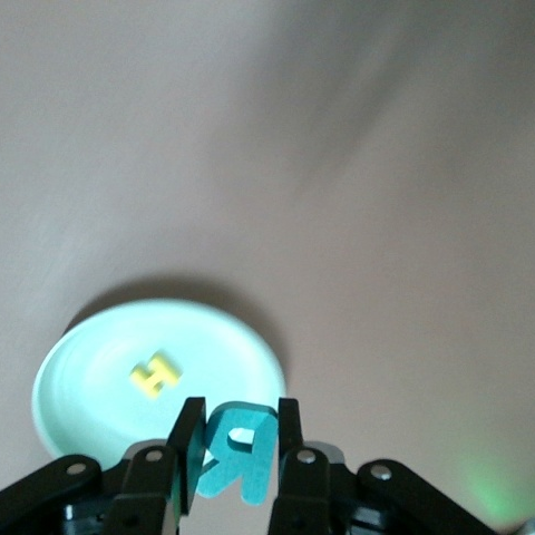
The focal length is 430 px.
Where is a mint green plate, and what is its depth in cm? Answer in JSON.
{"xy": [89, 409], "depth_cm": 36.9}
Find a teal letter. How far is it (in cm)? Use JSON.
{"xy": [237, 457], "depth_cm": 14.9}
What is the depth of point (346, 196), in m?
0.331
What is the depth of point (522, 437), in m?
0.462
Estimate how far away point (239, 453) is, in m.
0.149
